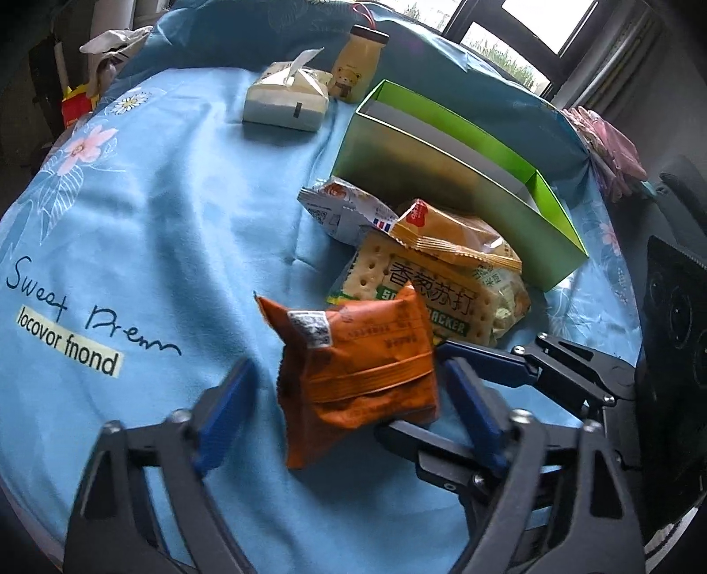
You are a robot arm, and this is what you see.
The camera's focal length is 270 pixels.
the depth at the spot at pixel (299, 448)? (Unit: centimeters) 9.5 centimeters
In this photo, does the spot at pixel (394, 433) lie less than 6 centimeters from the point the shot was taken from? no
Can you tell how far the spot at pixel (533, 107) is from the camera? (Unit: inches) 17.5 inches
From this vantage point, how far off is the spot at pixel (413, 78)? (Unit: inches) 15.8 inches
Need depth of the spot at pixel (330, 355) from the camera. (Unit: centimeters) 9.0 centimeters
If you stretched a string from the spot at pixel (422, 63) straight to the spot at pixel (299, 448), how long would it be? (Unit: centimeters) 60.7 centimeters
